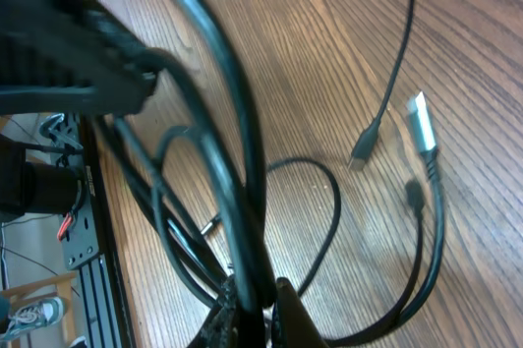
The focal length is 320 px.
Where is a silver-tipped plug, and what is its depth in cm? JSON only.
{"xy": [423, 133], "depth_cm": 26.2}
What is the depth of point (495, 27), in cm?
25.0
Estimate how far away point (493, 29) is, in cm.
25.0
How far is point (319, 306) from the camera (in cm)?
27.9
